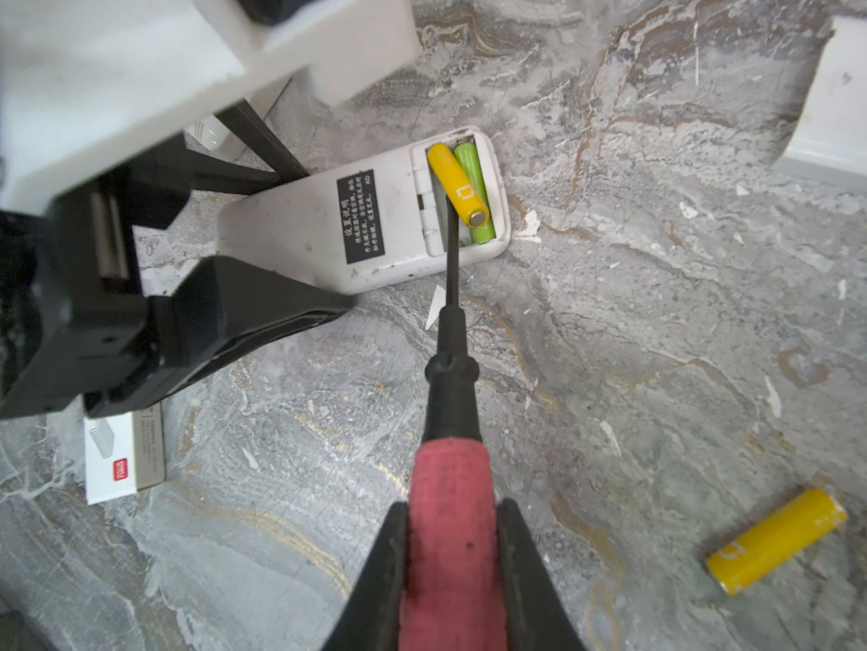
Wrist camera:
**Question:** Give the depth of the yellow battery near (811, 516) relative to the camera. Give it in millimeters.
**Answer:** It's about 115mm away.

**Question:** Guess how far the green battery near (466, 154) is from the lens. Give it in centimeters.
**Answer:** The camera is 15.6cm from the green battery near (466, 154).

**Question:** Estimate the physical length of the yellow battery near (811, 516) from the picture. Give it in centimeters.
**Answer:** Approximately 4.1cm.

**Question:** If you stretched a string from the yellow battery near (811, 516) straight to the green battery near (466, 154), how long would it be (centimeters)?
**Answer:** approx 16.2cm

